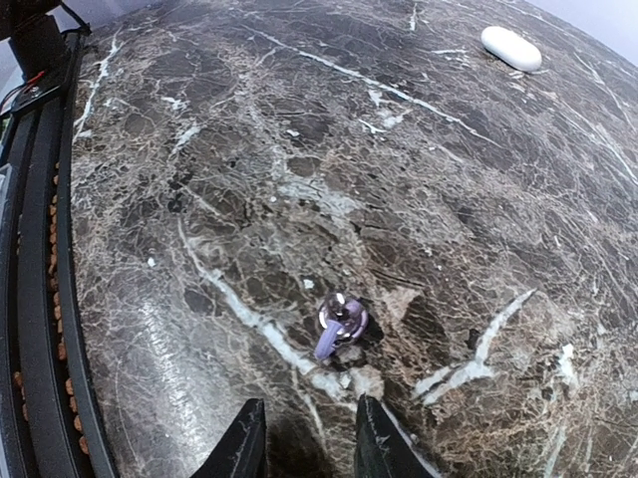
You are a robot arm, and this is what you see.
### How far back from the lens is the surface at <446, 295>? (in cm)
12.8 cm or so.

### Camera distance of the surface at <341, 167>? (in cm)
About 17.1 cm from the camera.

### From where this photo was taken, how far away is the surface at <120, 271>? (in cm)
Close to 14.0 cm.

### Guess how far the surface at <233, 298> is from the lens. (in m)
Approximately 0.131 m.

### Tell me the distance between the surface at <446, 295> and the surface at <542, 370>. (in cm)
About 5.2 cm.

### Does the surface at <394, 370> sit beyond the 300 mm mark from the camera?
No

